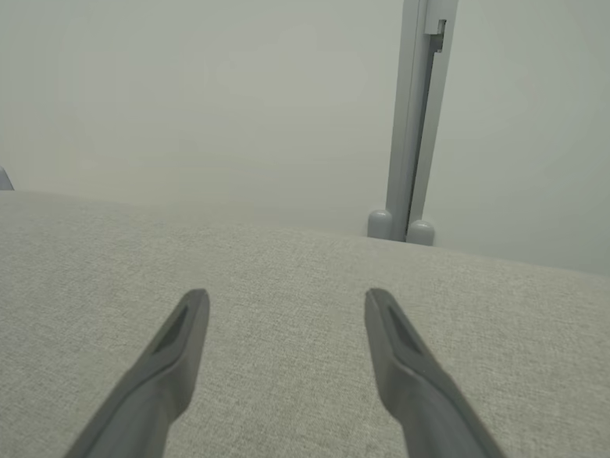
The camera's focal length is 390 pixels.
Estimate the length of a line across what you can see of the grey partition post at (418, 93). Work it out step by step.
Real size ~ 5.9 cm
Opposite edges: (397, 91), (441, 97)
Size in the image = sqrt((441 - 397)**2 + (97 - 91)**2) = 44 px
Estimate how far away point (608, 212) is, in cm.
47.6
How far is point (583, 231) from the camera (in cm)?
50.0
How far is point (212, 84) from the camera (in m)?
0.62
